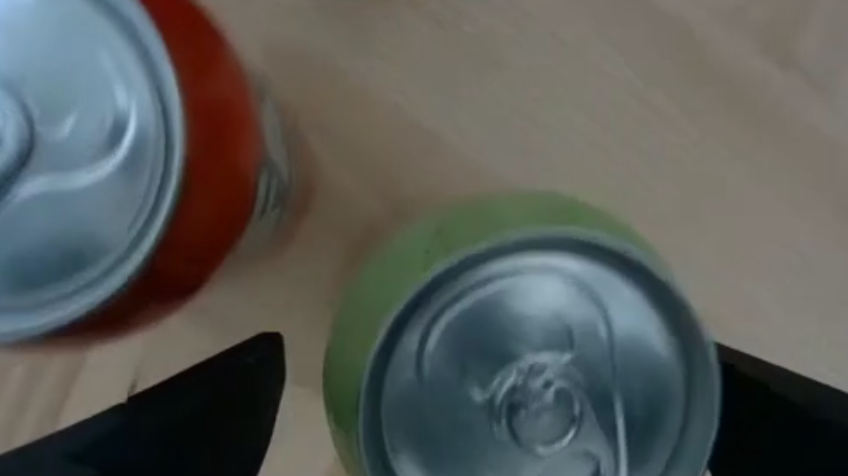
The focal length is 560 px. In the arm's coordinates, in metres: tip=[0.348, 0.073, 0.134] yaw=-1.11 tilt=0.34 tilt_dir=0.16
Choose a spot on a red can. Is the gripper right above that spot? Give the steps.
Red can: pixel (28, 140)
Where the gripper would land: (486, 363)
Error right in the image ≈ -0.064 m
Error up in the image ≈ 0.035 m
Image right, in the arm's axes = (cos(yaw), sin(yaw)) = (cos(-1.11), sin(-1.11)) = (0.445, -0.896)
Image up, in the arm's axes = (-sin(yaw), cos(yaw)) = (0.896, 0.445)
Move = error right * image right + error up * image up = -0.064 * (0.445, -0.896) + 0.035 * (0.896, 0.445) = (0.003, 0.073) m
Target = tip + move = (0.348, 0.073) + (0.003, 0.073) = (0.351, 0.146) m
Length of the move = sqrt(0.003^2 + 0.073^2) = 0.073 m
Lined up (within 0.02 m)? 0.073 >= 0.02, so no
